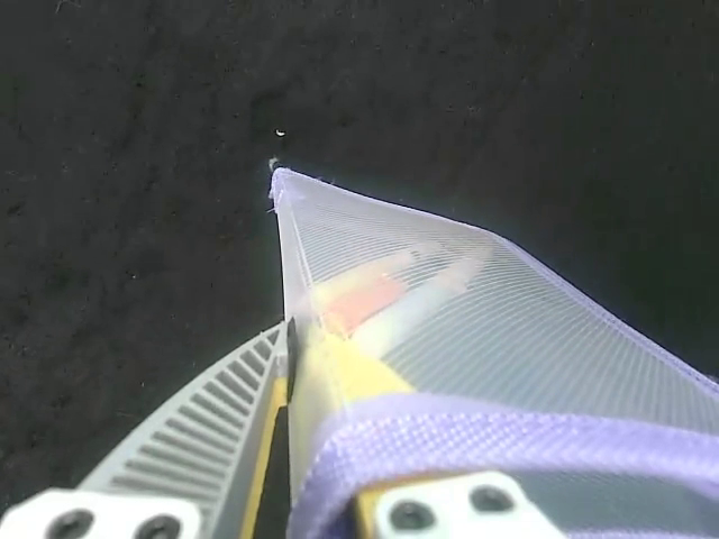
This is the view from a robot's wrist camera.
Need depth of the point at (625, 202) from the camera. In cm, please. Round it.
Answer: Around 29 cm.
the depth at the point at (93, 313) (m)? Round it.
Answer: Looks like 0.26 m.
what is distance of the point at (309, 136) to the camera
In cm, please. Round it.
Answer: Somewhere near 27 cm.
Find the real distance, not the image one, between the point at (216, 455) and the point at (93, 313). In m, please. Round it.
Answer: My estimate is 0.21 m.
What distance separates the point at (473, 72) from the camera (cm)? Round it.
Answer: The camera is 28 cm from the point at (473, 72).
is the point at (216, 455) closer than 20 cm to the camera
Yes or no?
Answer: yes
